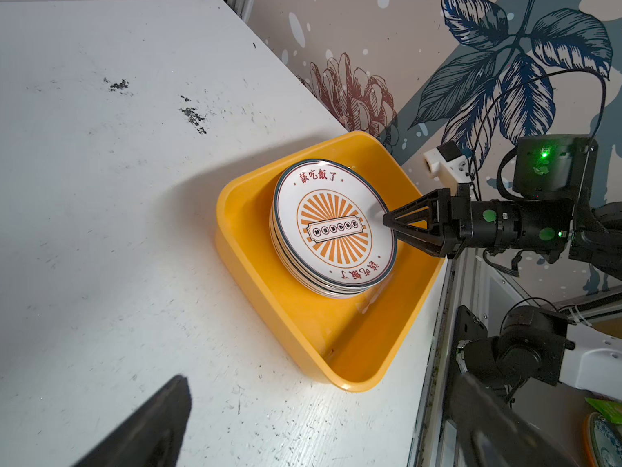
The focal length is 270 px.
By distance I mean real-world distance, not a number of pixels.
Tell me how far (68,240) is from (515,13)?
2.125 ft

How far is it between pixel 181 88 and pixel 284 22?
0.330 meters

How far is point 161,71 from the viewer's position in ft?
1.347

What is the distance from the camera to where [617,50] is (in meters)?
0.377

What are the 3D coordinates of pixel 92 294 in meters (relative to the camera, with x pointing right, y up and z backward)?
(-0.195, -0.051, -0.255)

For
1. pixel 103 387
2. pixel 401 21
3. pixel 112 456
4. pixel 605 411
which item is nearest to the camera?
pixel 112 456

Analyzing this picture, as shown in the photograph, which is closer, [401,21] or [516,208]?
[516,208]

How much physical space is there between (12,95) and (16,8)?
0.444ft

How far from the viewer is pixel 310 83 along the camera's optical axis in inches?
25.63

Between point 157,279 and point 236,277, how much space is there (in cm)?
7.6

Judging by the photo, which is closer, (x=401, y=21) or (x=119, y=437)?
(x=119, y=437)

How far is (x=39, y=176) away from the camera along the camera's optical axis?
0.902 ft

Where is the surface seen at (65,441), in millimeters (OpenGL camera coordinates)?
(-178, -141, -210)

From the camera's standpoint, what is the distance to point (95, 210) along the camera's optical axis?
286 mm

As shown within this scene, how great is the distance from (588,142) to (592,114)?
0.267 metres

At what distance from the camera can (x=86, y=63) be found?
35.5 centimetres

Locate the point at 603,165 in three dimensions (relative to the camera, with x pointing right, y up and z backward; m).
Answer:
(0.506, 0.110, -0.454)

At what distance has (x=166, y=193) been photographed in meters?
0.330

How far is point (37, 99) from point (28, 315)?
0.221m

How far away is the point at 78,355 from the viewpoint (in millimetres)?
233

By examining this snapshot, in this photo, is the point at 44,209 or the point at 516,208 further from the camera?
the point at 516,208

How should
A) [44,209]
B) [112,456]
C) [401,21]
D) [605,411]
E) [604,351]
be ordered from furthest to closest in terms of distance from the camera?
[605,411] → [401,21] → [604,351] → [44,209] → [112,456]

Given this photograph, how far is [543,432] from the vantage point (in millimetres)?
468
